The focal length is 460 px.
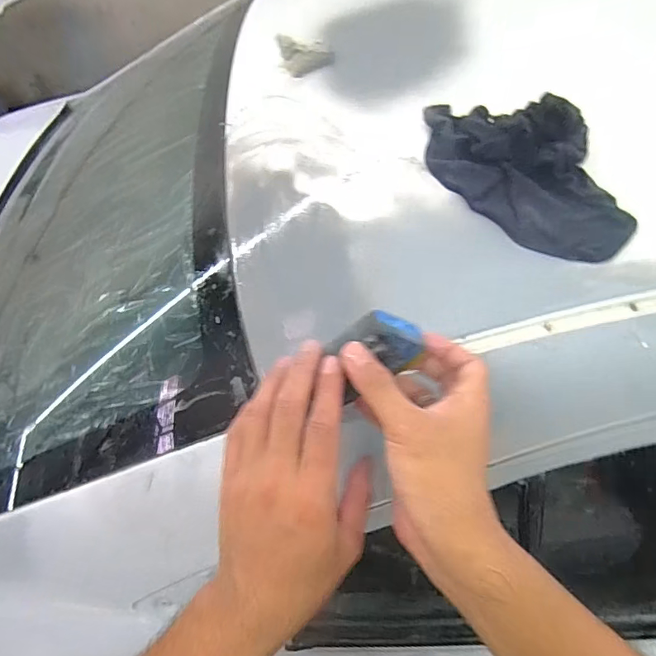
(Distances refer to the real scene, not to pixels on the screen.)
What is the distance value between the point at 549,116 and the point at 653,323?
0.210 metres

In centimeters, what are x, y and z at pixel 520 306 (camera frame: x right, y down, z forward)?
(17.5, -1.9, 41.7)

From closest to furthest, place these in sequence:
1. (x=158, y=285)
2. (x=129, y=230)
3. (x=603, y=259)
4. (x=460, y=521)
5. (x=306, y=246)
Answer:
(x=460, y=521) → (x=603, y=259) → (x=306, y=246) → (x=158, y=285) → (x=129, y=230)

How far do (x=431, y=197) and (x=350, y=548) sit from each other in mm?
340

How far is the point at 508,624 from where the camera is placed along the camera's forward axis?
245 millimetres

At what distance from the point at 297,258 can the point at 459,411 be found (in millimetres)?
279

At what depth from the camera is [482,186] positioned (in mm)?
457

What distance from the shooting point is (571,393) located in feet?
1.291

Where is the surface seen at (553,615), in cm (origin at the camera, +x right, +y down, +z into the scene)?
(11.5, 14.7, 23.6)

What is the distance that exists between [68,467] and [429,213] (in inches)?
19.37

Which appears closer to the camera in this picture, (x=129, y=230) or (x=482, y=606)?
(x=482, y=606)

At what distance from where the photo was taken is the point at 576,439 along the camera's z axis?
0.398 m

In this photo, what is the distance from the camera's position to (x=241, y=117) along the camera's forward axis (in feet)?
2.164

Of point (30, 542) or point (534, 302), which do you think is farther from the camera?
point (30, 542)

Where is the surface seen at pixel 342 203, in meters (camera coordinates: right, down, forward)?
(0.016, -0.136, 0.506)

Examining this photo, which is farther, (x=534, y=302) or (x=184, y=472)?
(x=184, y=472)

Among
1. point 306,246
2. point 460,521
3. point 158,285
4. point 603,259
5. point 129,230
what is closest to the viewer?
point 460,521

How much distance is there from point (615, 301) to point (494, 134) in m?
0.197

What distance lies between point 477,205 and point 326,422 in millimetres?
288

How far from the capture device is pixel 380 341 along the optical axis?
0.985 feet

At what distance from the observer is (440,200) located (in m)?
0.469

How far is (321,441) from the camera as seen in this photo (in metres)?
0.280

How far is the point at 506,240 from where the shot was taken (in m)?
0.438
